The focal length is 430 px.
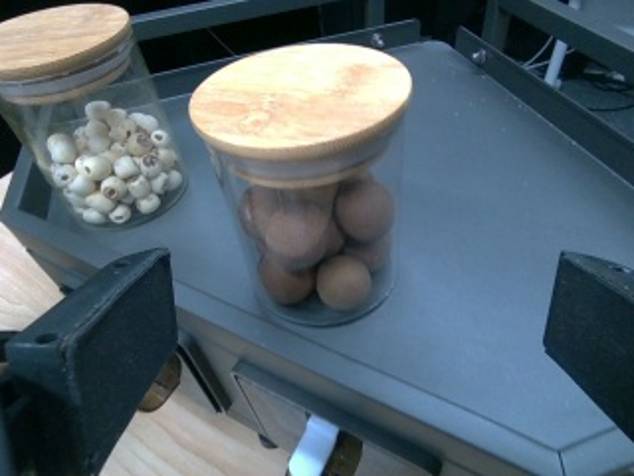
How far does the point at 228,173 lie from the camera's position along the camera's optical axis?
0.427ft

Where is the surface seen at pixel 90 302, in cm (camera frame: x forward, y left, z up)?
(7.0, 3.7, -1.0)

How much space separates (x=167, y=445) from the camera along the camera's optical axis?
26.6 cm

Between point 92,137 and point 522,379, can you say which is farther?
point 92,137

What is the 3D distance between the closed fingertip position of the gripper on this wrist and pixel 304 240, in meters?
0.035

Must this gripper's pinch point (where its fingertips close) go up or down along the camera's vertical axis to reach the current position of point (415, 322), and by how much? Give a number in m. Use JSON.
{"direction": "down", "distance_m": 0.027}

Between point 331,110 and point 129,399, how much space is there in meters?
0.087

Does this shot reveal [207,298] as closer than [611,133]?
Yes

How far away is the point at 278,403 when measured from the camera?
0.170 meters

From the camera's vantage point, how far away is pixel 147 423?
0.277m

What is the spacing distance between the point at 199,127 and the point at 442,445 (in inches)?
4.70

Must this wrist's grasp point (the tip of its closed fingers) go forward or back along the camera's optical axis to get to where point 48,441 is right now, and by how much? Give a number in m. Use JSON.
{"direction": "back", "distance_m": 0.050}

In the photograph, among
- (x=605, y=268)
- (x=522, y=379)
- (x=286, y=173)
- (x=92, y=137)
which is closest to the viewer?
(x=605, y=268)

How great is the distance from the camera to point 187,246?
21.5 cm

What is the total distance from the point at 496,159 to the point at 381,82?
0.446ft

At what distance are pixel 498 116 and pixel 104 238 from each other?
24.1cm

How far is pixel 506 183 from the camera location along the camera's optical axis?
8.82 inches

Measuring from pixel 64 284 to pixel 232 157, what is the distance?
0.144m

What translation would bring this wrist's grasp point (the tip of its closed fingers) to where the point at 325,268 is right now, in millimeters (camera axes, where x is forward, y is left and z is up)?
(46, 7, -5)

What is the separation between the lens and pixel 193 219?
22.8 centimetres

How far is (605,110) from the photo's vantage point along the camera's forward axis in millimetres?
1632

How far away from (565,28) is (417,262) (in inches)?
6.06

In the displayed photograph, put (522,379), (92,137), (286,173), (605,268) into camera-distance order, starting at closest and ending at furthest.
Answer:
(605,268)
(286,173)
(522,379)
(92,137)

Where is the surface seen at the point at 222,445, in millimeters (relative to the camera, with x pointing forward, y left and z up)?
(264, 58, -127)

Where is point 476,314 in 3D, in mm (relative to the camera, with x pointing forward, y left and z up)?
(172, -64, -31)

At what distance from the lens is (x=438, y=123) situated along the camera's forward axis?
26.7 cm

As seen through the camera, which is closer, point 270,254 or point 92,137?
point 270,254
